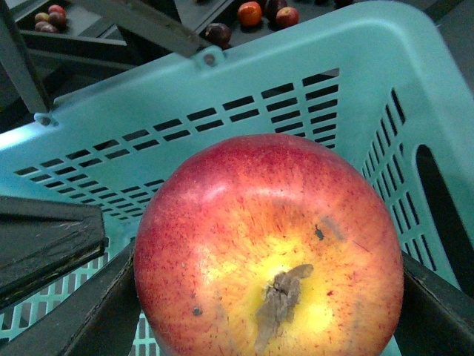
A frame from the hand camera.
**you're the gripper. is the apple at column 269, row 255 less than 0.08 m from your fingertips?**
yes

